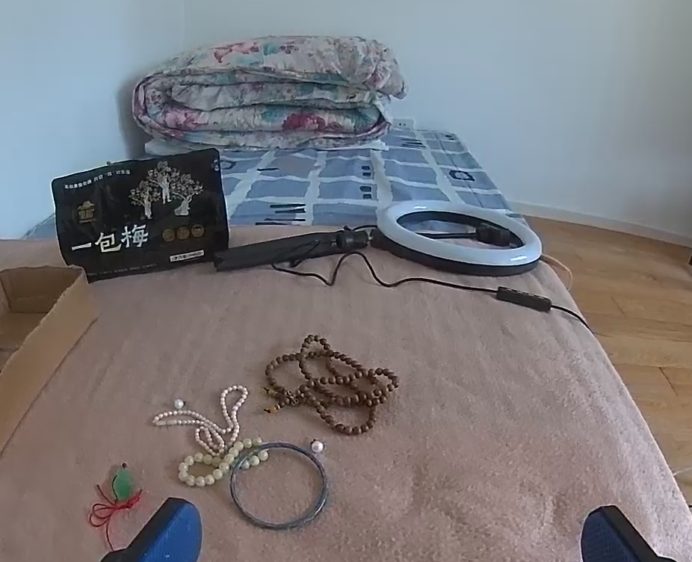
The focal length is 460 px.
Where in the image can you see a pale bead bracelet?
(215, 465)

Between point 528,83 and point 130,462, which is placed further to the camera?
point 528,83

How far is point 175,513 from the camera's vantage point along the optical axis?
0.093m

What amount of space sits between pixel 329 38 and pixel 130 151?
25.78 inches

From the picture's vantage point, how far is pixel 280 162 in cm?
110.5

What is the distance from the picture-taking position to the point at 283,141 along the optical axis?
4.060ft

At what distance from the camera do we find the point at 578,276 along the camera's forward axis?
1.364 metres

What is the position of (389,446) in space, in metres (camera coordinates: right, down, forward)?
(0.033, 0.127, 0.337)

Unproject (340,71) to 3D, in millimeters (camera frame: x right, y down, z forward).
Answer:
(-24, -548, 1109)

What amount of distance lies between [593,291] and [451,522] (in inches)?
48.58

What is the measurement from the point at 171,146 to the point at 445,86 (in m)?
0.987

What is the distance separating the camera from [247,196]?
0.896 metres

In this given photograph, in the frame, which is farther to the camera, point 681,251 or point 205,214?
point 681,251

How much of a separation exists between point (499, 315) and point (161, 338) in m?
0.376

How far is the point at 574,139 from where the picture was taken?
1627 millimetres

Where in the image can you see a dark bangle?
(278, 485)

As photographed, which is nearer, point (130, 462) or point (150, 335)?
point (130, 462)

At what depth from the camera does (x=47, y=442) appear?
0.324 metres

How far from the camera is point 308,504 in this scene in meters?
0.289
